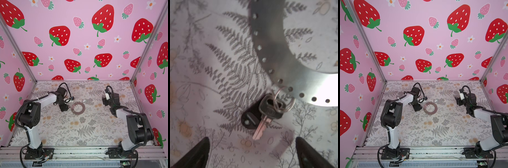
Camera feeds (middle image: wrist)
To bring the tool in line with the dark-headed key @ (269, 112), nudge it right.
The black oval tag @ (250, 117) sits 0.023 meters from the gripper's fingertips.
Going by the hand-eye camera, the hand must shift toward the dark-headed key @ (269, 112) up.
